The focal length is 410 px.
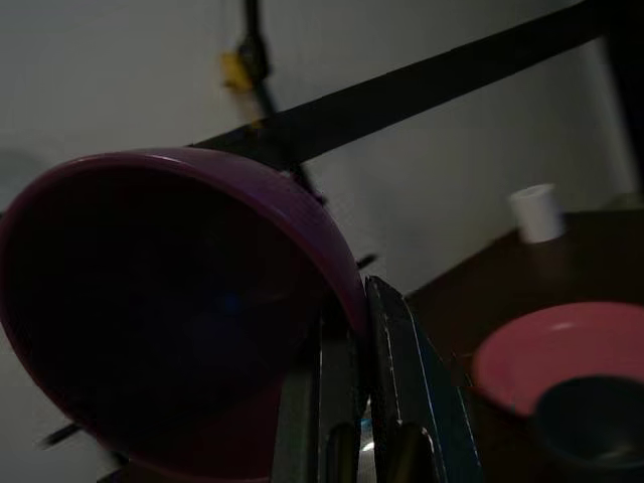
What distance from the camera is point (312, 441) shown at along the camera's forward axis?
65 millimetres

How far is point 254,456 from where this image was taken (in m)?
0.115

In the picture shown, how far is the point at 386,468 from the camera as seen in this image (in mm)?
63

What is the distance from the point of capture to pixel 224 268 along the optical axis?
156 millimetres

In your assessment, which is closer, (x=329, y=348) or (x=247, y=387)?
(x=329, y=348)

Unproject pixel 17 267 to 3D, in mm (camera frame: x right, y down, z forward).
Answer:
(-70, 6, 93)

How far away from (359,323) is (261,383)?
7.8cm

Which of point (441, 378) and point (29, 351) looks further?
point (29, 351)

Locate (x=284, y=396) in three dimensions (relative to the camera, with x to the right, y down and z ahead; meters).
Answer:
(-0.008, 0.027, 0.073)

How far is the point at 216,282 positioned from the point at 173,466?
2.56 inches

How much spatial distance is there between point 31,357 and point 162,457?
0.136 feet

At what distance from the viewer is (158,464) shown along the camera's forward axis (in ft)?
0.351

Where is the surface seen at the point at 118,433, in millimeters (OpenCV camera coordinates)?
(-56, 51, 110)

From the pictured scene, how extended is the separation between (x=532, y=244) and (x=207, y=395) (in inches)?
29.65

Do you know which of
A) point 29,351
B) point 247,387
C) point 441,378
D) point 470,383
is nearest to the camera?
point 441,378

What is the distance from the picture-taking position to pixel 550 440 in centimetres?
30.3

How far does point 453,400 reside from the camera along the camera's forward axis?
0.235ft

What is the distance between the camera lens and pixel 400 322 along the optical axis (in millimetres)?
83

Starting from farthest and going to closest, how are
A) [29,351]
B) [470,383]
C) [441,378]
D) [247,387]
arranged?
1. [470,383]
2. [247,387]
3. [29,351]
4. [441,378]

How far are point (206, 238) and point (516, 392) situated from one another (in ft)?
1.289

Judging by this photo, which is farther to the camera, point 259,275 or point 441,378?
point 259,275

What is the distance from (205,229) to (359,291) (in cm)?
8.1

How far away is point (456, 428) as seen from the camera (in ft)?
0.220
